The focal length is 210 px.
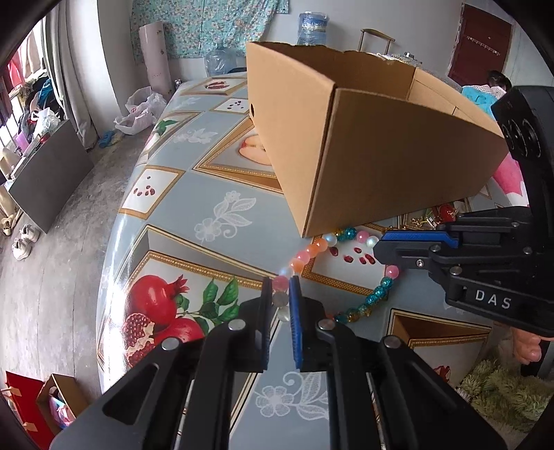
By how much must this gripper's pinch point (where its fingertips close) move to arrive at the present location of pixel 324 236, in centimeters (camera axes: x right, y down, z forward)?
(3.6, -3.2, 2.8)

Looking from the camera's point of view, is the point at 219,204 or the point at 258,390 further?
the point at 219,204

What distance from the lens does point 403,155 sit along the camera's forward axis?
0.103m

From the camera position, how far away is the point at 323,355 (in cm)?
6.9

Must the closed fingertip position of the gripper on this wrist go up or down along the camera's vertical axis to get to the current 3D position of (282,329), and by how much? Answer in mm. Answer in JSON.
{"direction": "down", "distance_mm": 25}

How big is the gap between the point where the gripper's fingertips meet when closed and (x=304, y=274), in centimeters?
2.5

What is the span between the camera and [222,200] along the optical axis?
0.178 m

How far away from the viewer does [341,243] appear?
0.160 meters

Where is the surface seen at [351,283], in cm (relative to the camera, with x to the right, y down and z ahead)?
(5.3, 3.6, 14.1)

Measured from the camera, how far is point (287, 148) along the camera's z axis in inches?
5.55

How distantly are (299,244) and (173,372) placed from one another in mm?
122

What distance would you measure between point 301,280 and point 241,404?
0.301 feet

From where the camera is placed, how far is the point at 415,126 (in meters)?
0.084

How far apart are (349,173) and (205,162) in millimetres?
157

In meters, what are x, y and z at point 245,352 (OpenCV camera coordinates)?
(-0.012, 0.044, 0.069)

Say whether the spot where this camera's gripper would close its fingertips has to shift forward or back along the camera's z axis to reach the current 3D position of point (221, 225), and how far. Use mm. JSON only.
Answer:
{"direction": "forward", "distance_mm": 34}

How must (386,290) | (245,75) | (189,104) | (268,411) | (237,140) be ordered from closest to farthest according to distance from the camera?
(268,411), (386,290), (237,140), (189,104), (245,75)

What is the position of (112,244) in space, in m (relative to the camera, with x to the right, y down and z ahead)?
(-0.153, 0.010, 0.155)

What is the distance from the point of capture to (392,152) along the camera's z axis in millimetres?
100

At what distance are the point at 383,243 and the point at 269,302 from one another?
0.091 m

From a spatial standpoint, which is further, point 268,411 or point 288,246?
point 288,246

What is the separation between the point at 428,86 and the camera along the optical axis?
0.224 meters

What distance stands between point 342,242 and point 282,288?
0.064 m

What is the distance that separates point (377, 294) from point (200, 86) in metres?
0.499

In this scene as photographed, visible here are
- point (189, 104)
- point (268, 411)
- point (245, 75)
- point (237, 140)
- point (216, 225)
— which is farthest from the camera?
point (245, 75)

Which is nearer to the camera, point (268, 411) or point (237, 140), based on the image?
point (268, 411)

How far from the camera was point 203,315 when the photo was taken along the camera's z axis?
12.5cm
